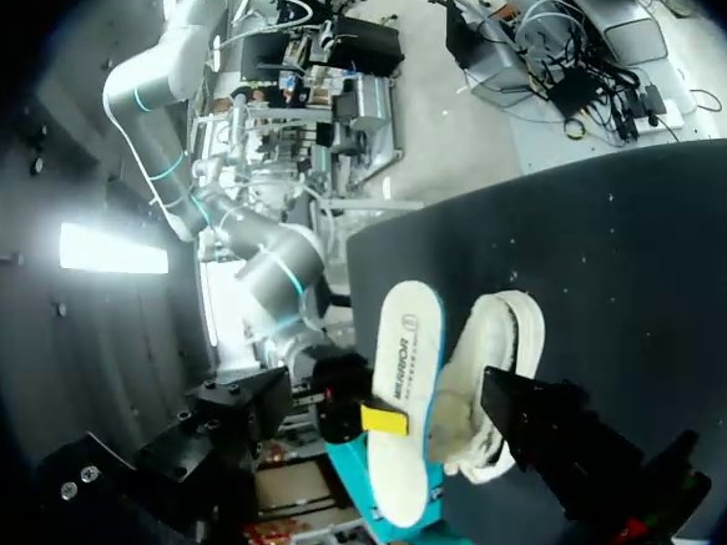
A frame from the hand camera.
measured depth of point (347, 99) ... 5.4 feet.
camera range to point (312, 59) ... 5.1 feet.
estimated depth of point (399, 62) ... 5.2 feet.
spatial distance point (429, 72) to point (397, 129) ... 1.7 feet.
nearest to cam (point (397, 129)|point (372, 422)) ... Point (372, 422).
point (452, 238) ↔ point (399, 62) distance ... 6.7 feet.
estimated depth of point (429, 72) ... 4.4 feet.
